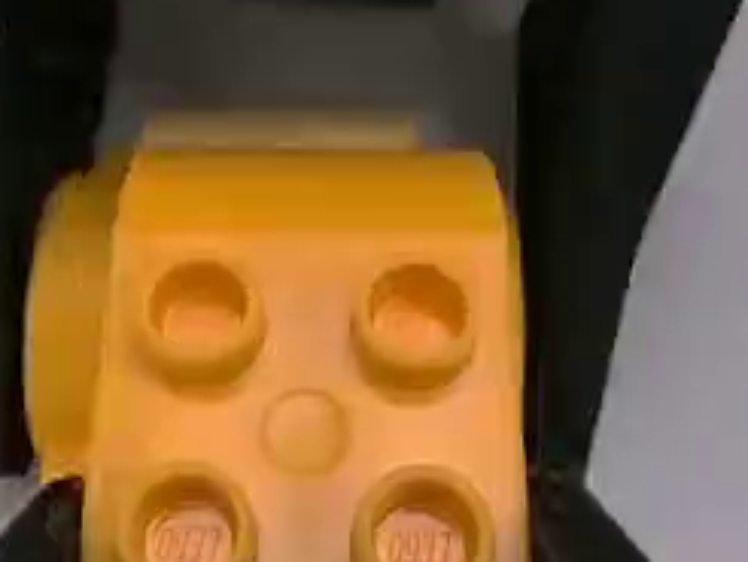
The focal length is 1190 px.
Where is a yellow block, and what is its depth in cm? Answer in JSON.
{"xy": [272, 335], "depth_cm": 9.2}
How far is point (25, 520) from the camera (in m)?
0.08
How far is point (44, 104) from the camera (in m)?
0.14
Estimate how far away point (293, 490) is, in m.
0.09
